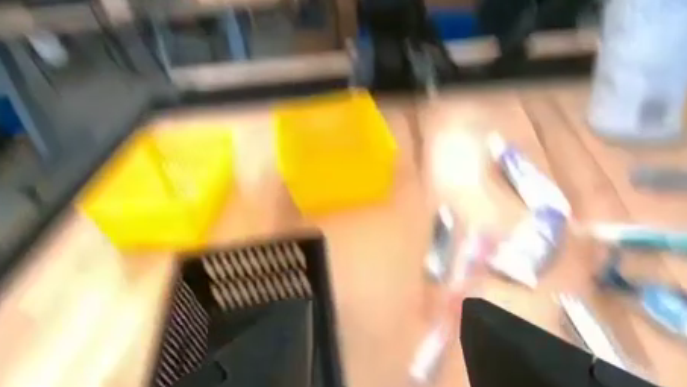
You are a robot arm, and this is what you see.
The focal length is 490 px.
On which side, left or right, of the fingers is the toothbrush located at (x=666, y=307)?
right

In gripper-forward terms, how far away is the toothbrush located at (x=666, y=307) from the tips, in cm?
20.0

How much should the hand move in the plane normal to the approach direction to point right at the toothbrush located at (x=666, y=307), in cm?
right: 20.8, down: 10.2

